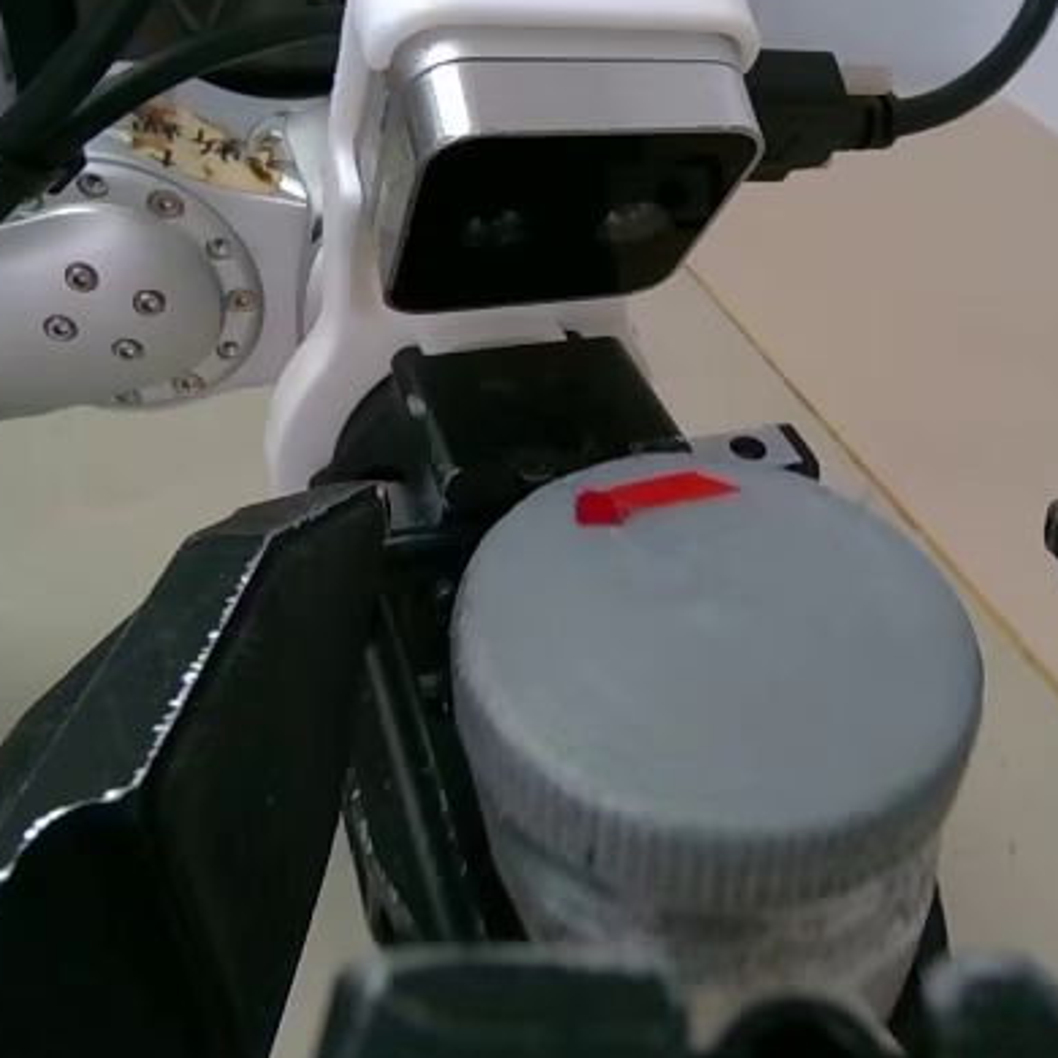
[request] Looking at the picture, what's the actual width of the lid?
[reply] 46 mm
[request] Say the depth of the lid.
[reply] 91 mm
